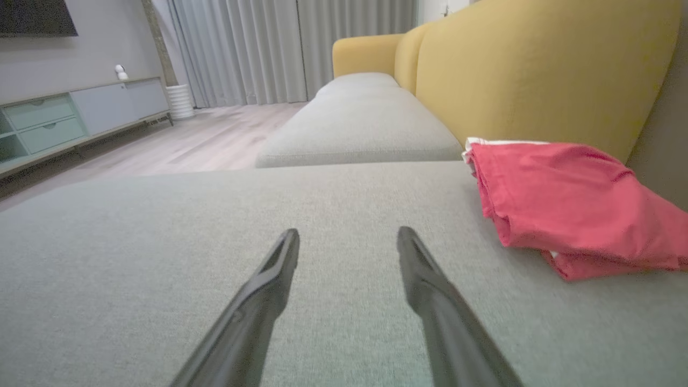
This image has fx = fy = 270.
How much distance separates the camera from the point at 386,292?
210 mm

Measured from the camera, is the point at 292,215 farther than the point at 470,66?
no

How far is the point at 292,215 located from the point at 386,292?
147 mm

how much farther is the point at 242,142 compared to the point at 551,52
1592 mm

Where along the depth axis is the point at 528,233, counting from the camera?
207 mm

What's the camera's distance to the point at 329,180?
388 mm

